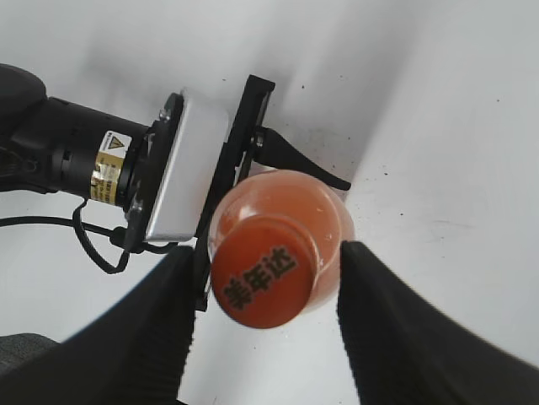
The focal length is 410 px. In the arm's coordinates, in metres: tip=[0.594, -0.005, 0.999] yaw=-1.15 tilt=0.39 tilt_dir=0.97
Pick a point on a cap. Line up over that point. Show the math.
Cap: pixel (263, 272)
Spot straight below the gripper: (267, 274)
Error right in the picture ≈ 0.002 m
Error up in the picture ≈ 0.004 m
Picture right, in the arm's axes = (cos(yaw), sin(yaw)) = (cos(-1.15), sin(-1.15)) = (0.408, -0.913)
Picture up, in the arm's axes = (-sin(yaw), cos(yaw)) = (0.913, 0.408)
Move = error right * picture right + error up * picture up = 0.002 * (0.408, -0.913) + 0.004 * (0.913, 0.408) = (0.004, 0.000) m
Target = tip + move = (0.594, -0.005) + (0.004, 0.000) = (0.598, -0.005) m
Distance to move = sqrt(0.004^2 + 0.000^2) = 0.004 m
Already lined up (within 0.02 m)? 0.004 < 0.02, so yes
